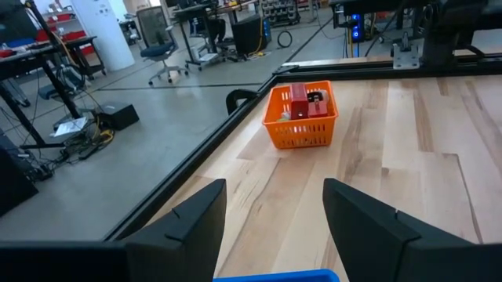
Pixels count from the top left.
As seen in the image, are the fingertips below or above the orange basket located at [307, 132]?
below
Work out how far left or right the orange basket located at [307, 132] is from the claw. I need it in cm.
right 7.2 cm
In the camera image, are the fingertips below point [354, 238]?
no
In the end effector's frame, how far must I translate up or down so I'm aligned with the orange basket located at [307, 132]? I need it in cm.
down 6.3 cm
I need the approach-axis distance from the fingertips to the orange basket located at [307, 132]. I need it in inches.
10.9 in
